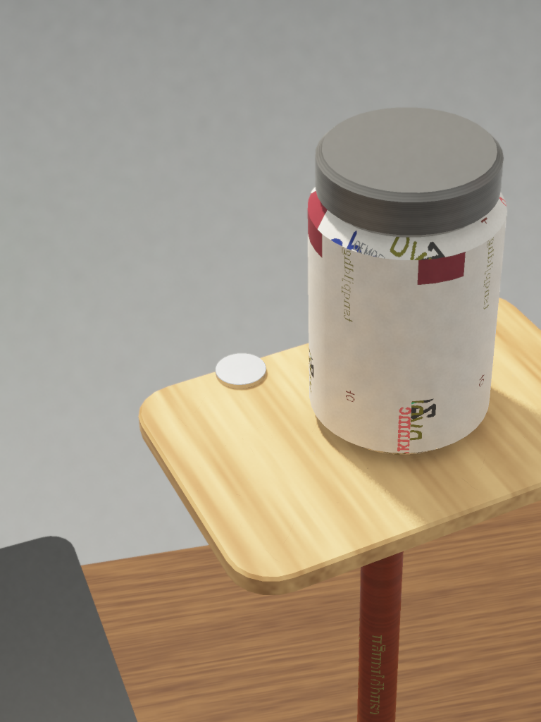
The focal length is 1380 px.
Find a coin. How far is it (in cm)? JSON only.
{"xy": [240, 371], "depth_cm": 48.9}
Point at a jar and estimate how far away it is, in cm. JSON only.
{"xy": [404, 278], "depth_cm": 40.5}
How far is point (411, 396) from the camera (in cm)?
43.2
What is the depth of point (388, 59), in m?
3.087
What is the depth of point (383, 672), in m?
0.539
